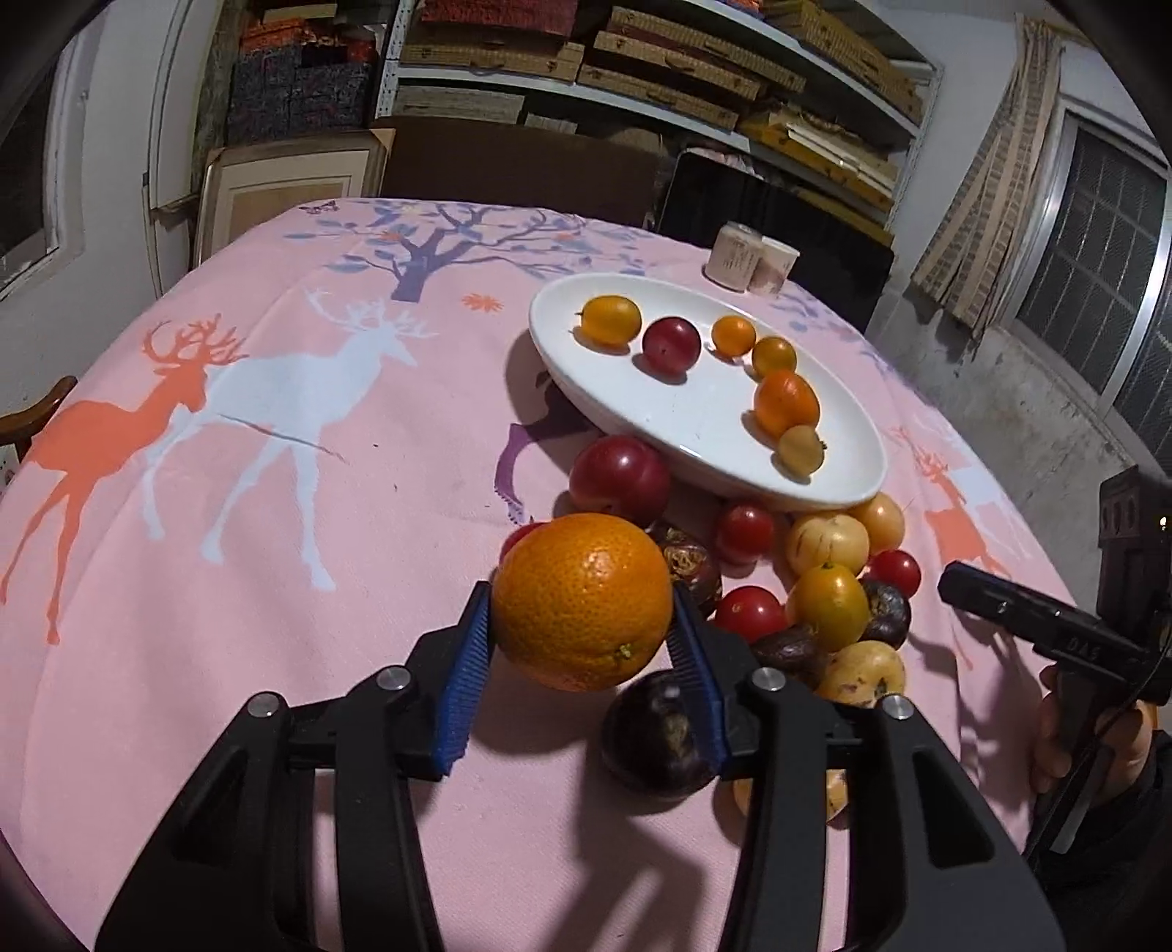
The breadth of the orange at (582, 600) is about 1.7 in.
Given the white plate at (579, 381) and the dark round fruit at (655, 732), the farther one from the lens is the white plate.
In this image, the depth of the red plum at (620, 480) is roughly 6.8 in.
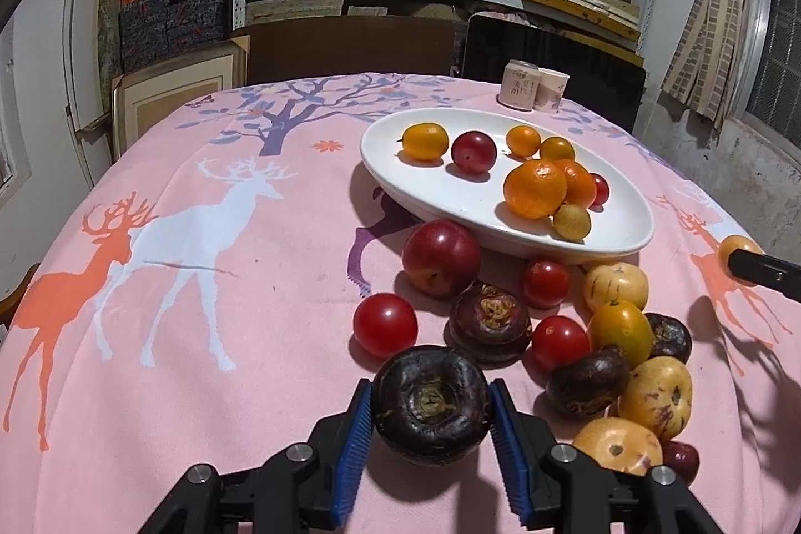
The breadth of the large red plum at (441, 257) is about 1.6 in.
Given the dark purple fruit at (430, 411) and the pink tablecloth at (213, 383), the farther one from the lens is the pink tablecloth.
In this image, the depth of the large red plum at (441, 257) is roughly 6.6 in.
